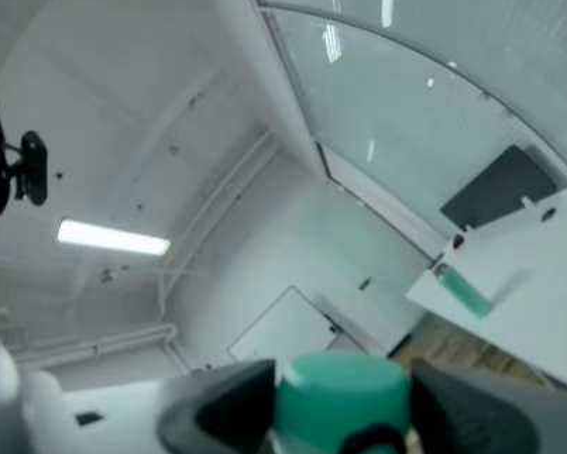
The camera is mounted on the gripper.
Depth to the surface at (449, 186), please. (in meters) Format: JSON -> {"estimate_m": 0.992}
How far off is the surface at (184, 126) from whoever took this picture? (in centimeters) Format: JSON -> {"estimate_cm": 258.6}
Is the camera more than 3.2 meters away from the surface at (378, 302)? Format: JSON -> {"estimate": false}
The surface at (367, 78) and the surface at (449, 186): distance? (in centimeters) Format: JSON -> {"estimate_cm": 74.7}
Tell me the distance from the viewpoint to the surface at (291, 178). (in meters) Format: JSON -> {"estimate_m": 3.613}
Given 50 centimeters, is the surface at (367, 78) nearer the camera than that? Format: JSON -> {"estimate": false}
